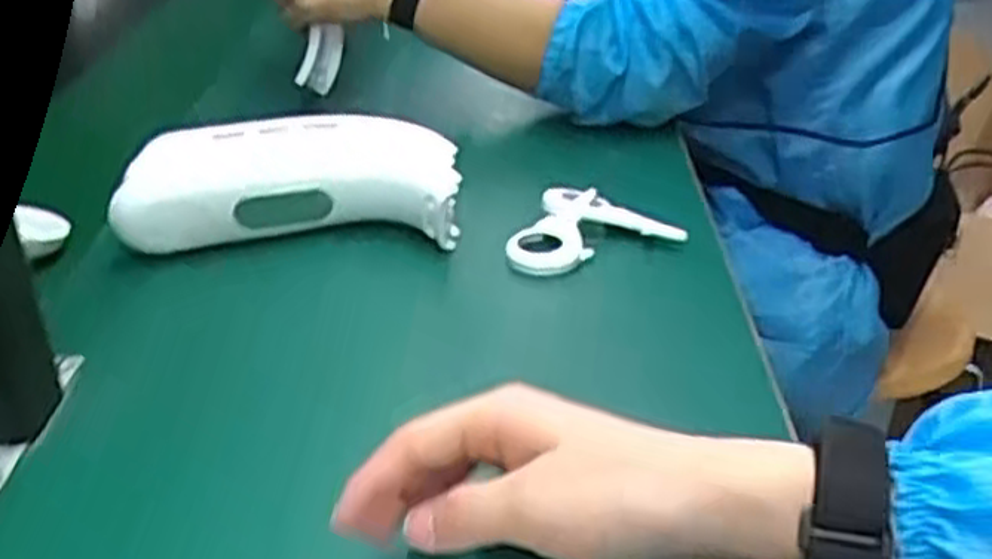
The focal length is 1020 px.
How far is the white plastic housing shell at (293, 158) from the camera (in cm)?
61.4
